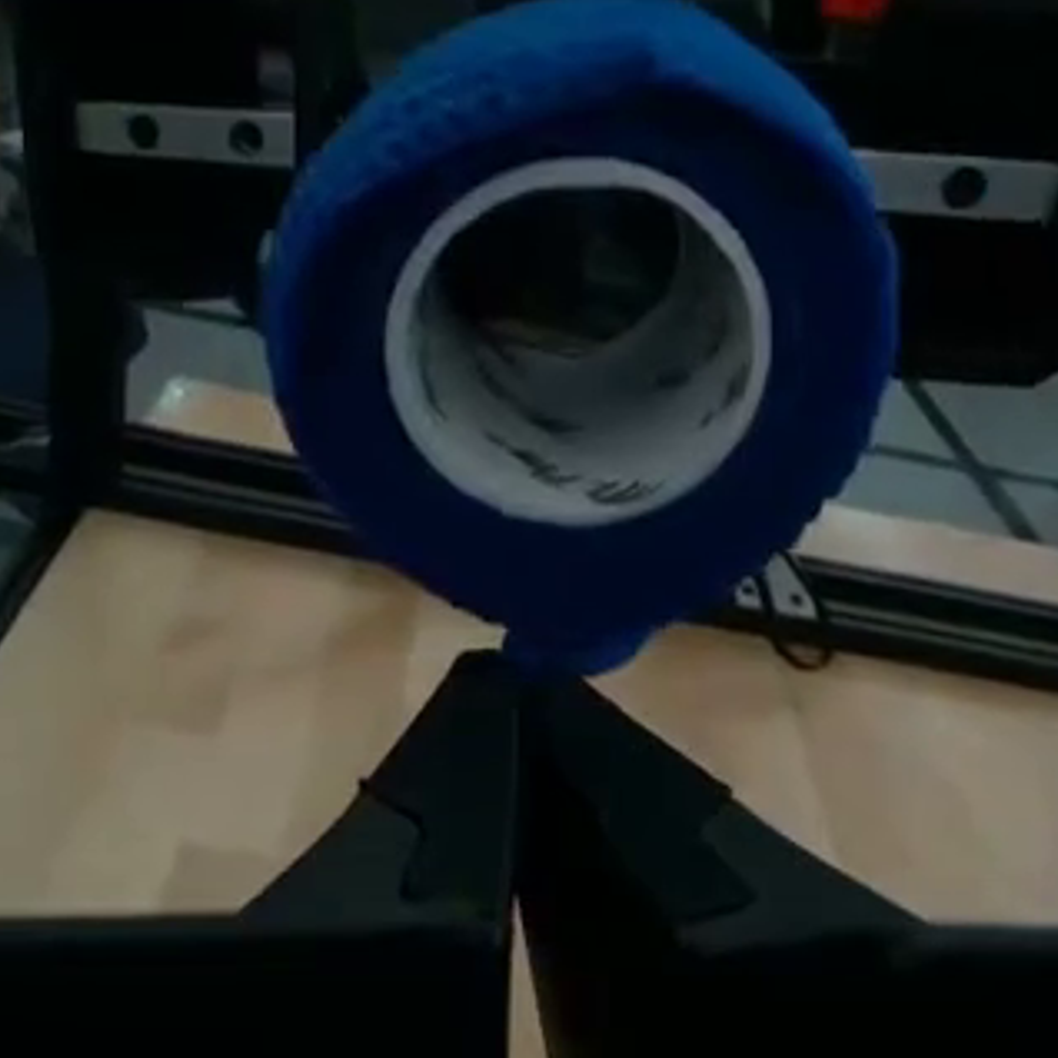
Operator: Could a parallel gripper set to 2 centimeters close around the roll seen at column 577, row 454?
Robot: no
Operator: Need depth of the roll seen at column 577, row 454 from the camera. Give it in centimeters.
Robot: Roughly 9.5 centimeters.
